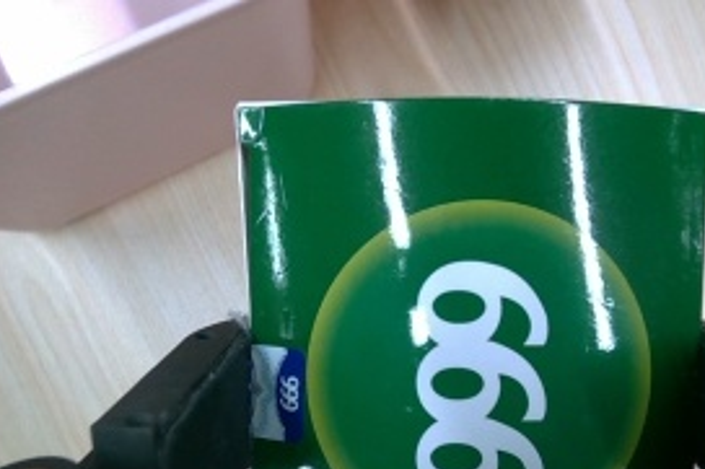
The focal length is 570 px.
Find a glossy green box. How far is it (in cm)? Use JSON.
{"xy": [475, 226], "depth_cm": 7.4}
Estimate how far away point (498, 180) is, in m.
0.073
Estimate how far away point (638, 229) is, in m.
0.077
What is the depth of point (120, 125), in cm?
16.9
